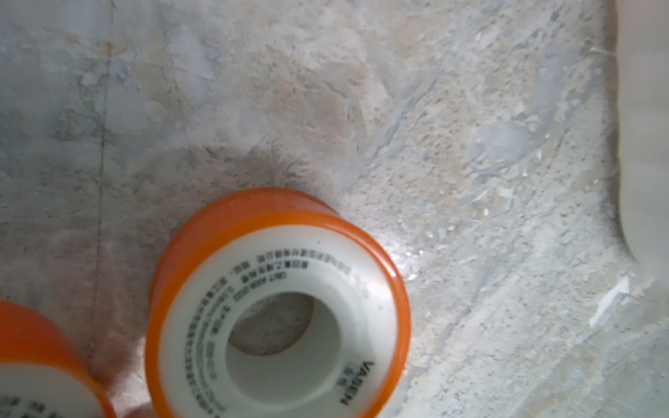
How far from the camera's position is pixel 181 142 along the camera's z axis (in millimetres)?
104

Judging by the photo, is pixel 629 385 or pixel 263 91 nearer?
pixel 263 91

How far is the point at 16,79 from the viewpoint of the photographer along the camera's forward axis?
8.6 cm

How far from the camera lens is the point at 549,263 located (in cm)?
15.9

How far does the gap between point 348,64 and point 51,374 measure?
0.107 meters

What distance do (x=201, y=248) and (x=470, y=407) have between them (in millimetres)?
131

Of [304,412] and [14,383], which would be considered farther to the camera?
[304,412]

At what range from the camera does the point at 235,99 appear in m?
0.107

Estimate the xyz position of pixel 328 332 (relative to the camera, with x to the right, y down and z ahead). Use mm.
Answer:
(-3, 35, 114)

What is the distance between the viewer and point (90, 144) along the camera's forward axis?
0.095m

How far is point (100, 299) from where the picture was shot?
4.08 inches

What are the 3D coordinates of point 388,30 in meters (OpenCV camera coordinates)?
(0.014, -0.049, 0.119)

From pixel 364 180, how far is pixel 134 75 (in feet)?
0.245

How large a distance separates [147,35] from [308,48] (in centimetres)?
4.5

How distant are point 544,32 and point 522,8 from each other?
0.44 inches

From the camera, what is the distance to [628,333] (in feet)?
0.600

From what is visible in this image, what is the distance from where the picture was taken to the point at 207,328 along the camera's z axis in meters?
0.090

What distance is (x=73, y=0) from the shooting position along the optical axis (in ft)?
0.288

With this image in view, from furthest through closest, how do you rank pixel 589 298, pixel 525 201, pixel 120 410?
pixel 589 298 > pixel 525 201 > pixel 120 410

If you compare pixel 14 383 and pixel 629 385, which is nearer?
pixel 14 383

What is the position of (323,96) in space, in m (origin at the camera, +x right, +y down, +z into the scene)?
(-0.004, -0.031, 0.116)

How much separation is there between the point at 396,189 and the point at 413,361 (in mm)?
63

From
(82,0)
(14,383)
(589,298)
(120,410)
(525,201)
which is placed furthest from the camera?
(589,298)
